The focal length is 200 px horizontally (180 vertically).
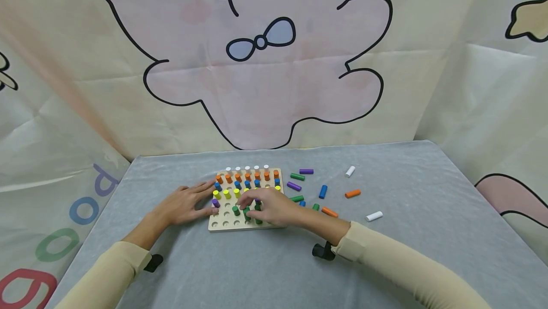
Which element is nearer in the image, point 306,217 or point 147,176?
point 306,217

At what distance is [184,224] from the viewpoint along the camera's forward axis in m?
0.485

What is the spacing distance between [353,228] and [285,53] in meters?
0.426

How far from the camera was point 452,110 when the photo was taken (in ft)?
1.926

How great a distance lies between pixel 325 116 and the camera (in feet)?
1.949

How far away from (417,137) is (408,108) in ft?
0.511

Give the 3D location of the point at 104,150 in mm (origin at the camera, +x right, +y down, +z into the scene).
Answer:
(-483, -14, 563)

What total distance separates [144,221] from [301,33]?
21.60 inches

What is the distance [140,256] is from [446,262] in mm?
603

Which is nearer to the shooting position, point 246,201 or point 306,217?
point 306,217

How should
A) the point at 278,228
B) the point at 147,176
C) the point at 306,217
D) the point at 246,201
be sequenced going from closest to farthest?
1. the point at 306,217
2. the point at 246,201
3. the point at 278,228
4. the point at 147,176

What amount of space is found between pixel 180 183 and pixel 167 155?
0.156 metres

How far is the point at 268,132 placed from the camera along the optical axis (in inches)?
24.45

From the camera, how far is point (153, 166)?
2.105ft

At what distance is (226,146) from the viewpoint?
25.90 inches

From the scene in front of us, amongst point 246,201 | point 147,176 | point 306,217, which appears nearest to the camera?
point 306,217

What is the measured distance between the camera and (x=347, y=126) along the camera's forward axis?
0.630 meters

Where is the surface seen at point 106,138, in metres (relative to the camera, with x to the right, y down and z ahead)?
(-0.524, -0.056, 0.618)

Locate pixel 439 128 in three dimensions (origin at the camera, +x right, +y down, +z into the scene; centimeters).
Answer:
(52.4, -9.1, 64.0)

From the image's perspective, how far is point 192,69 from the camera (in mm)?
493

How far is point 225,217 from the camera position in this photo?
1.602ft

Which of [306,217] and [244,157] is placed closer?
[306,217]

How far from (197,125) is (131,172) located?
274 millimetres
